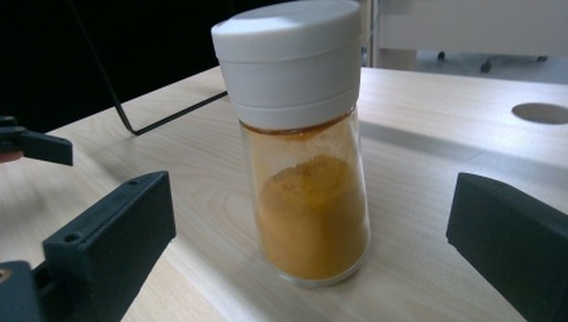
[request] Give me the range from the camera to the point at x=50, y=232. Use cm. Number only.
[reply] 21.4
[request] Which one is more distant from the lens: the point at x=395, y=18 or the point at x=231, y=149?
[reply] point at x=395, y=18
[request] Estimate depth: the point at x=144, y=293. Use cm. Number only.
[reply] 16.0
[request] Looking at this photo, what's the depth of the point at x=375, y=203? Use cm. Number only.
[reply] 19.0
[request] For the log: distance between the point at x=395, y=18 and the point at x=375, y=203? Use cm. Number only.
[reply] 146.1
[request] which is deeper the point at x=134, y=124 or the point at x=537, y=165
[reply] point at x=134, y=124
